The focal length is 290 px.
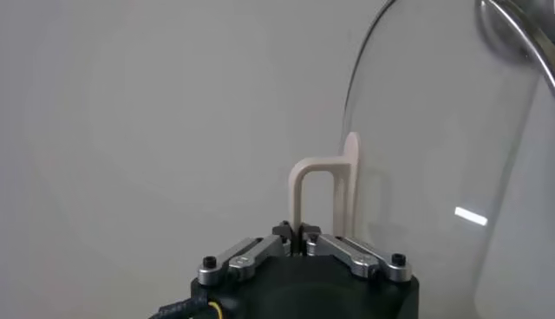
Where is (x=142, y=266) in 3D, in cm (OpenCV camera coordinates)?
(-31.4, 23.8, 64.5)

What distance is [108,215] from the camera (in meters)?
0.623

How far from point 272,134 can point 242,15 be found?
22.0 cm

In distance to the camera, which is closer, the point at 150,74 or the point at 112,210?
the point at 150,74

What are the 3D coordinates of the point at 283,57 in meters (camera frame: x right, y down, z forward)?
(0.005, -0.189, 0.514)

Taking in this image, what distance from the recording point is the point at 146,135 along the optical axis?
571 mm

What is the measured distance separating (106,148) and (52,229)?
247 mm

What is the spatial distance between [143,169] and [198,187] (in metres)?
0.121

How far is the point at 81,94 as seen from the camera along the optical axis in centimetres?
56.4

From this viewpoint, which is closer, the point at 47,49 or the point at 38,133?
the point at 47,49

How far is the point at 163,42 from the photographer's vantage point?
52.8cm

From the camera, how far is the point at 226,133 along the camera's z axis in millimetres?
555

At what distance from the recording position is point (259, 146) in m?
0.554

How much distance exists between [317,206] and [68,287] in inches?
24.66

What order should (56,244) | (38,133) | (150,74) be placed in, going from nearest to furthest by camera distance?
(150,74), (38,133), (56,244)

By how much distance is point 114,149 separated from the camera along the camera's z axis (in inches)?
23.06

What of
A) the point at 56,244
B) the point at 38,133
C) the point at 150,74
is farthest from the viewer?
the point at 56,244

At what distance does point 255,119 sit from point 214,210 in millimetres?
209

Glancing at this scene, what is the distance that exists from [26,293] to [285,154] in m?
0.722

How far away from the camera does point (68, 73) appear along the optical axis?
1.819 feet

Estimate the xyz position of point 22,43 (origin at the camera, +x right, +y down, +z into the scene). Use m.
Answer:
(-0.502, -0.230, 0.550)

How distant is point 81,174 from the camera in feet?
1.989
